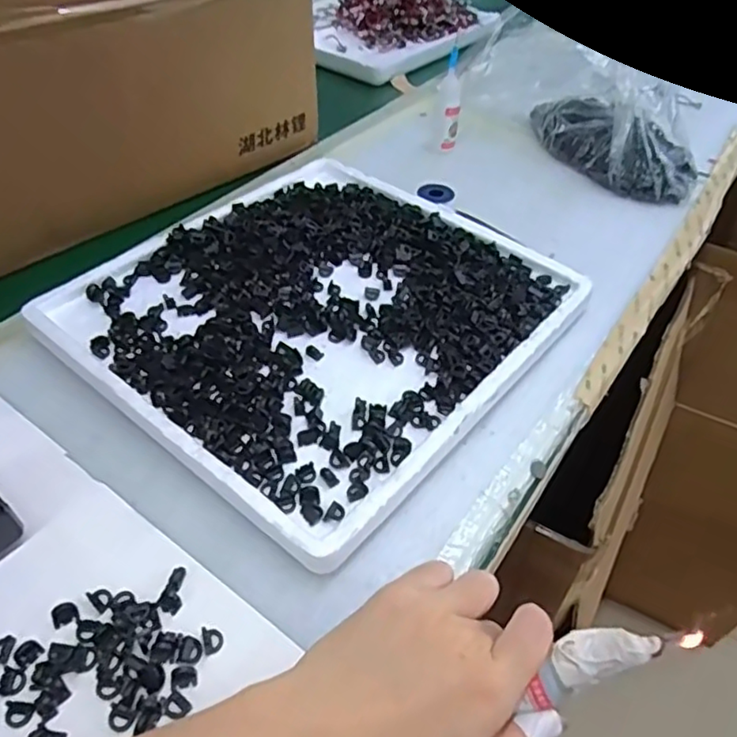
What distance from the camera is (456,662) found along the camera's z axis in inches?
9.42

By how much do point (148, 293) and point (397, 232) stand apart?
17.7cm

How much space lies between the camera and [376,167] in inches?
22.26

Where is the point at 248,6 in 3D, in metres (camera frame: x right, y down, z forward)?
(-0.090, -0.271, 0.470)

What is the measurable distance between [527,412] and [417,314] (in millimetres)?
90

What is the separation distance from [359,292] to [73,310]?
17.8cm

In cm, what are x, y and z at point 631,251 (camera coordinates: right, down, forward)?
(20.4, -9.1, 48.8)

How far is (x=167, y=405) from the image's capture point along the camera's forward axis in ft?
1.106

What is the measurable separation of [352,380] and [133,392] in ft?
0.394

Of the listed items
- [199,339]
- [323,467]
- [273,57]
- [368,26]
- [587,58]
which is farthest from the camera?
[368,26]

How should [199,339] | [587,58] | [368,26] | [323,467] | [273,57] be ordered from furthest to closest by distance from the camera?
[368,26], [587,58], [273,57], [199,339], [323,467]

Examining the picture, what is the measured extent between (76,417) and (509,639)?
245mm

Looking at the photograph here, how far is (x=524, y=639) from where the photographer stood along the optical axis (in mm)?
256

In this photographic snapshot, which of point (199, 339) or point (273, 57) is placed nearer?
point (199, 339)

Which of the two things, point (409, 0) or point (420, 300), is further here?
point (409, 0)

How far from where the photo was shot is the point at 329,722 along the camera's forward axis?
21.8 centimetres

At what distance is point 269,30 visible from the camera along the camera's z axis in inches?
19.46

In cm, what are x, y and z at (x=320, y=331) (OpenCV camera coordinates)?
(-2.9, -2.3, 38.4)

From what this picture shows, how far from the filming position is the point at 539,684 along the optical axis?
0.254m

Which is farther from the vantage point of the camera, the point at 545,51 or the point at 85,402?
the point at 545,51

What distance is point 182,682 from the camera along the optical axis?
253mm

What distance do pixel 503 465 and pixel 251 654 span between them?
0.525 feet

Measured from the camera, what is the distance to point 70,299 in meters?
0.391
